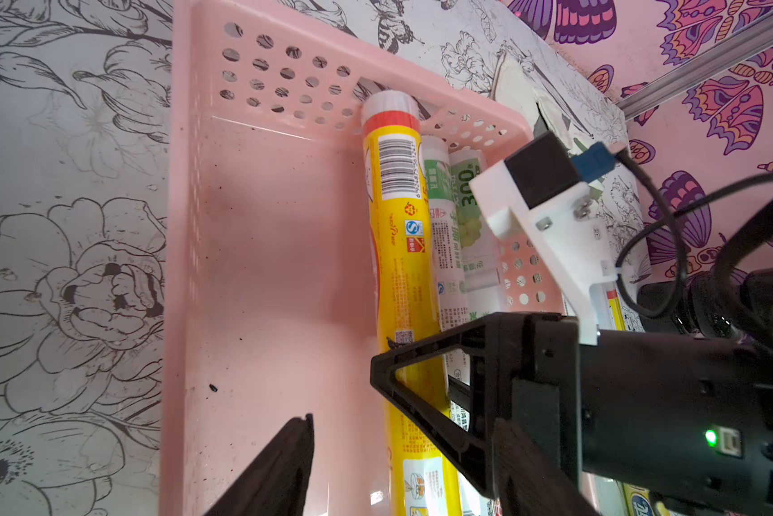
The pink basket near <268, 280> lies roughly 6 inches from the fingertips.
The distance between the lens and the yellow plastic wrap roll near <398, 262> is 7 inches.
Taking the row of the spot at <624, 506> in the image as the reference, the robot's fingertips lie above it.
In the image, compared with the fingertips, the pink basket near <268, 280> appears higher.
